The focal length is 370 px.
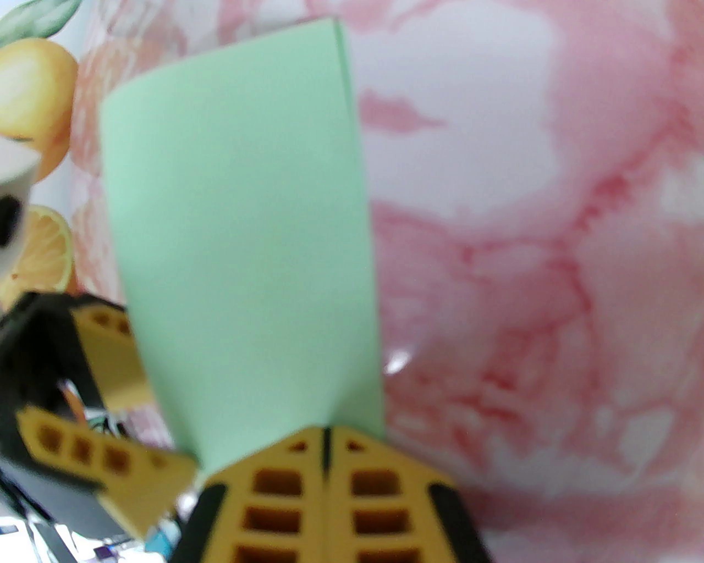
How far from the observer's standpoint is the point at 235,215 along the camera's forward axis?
8.8 cm

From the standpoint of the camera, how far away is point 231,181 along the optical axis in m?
0.090

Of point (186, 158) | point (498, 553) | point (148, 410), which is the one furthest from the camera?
point (148, 410)

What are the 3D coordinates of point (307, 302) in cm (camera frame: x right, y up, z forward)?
(-0.6, -0.7, 8.2)

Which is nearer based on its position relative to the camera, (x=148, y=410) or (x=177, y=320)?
(x=177, y=320)

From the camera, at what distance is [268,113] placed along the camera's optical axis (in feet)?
0.273

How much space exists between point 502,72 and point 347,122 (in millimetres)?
35

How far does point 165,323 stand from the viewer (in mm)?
106

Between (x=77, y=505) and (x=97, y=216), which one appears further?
(x=97, y=216)

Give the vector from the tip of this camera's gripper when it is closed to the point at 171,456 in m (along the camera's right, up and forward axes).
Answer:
(-0.055, -0.013, 0.010)

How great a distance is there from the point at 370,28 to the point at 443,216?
4.4 cm

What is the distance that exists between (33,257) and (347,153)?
67.2cm

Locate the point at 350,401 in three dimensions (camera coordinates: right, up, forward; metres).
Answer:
(0.004, -0.032, 0.084)

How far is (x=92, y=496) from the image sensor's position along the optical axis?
0.224 ft

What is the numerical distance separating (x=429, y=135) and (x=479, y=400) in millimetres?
51

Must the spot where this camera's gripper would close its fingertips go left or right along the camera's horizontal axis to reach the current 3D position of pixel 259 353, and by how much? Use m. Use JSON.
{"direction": "left", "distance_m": 0.021}

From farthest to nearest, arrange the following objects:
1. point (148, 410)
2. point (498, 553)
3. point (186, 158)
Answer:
point (148, 410), point (186, 158), point (498, 553)

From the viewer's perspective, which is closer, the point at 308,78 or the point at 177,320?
the point at 308,78

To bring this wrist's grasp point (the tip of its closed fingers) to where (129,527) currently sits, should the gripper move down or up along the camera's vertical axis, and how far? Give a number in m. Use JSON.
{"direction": "down", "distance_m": 0.033}

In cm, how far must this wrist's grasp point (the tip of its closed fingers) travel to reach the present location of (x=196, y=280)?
6.0

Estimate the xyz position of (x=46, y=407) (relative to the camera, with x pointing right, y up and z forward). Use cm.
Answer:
(-12.8, -6.2, 11.3)

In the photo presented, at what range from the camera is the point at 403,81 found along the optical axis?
6.4 cm

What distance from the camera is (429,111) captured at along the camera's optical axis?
6.2cm

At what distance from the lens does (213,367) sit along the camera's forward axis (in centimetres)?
9.8

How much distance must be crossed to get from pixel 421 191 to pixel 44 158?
0.665 m

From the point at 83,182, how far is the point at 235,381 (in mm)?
372

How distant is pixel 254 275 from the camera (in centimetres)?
8.6
